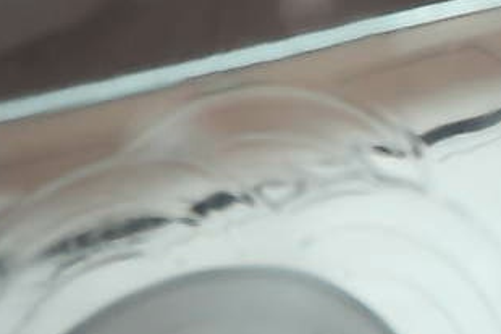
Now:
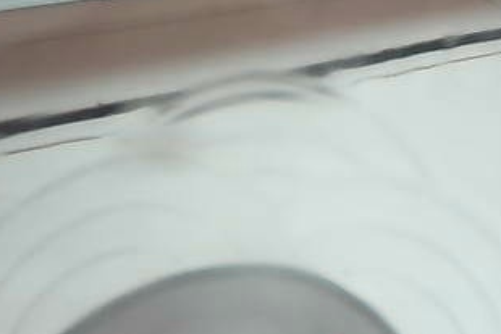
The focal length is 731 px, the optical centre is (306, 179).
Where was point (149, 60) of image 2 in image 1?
[168, 166]
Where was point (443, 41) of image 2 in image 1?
[464, 120]
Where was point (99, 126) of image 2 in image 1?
[122, 249]
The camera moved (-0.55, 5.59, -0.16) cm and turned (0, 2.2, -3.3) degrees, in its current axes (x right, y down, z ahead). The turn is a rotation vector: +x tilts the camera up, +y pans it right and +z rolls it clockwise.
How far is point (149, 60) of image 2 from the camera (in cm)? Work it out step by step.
Same point in image 1: (168, 166)
Lens distortion: small
Without the rotation = (168, 166) rotated by (0, -2.2, 3.3) degrees = (140, 157)
Disparity in y = 157 - 60 = 97 px
Pixels from centre = 157 - 179 = -22 px
Depth = (focal length * move down - pixels from centre * move ahead) / disparity = (731 * 5.59 - (-22) * (-0.16)) / 97 = (4086.29 - 3.52) / 97 = 4082.77 / 97 = 42.1 cm
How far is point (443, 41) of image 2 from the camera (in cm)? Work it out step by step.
Same point in image 1: (464, 120)
Lens distortion: small
Without the rotation = (464, 120) rotated by (0, -2.2, 3.3) degrees = (438, 129)
Disparity in y = 129 - 41 = 88 px
Pixels from centre = 129 - 179 = -50 px
Depth = (focal length * move down - pixels from centre * move ahead) / disparity = (731 * 5.59 - (-50) * (-0.16)) / 88 = (4086.29 - 8) / 88 = 4078.29 / 88 = 46.3 cm
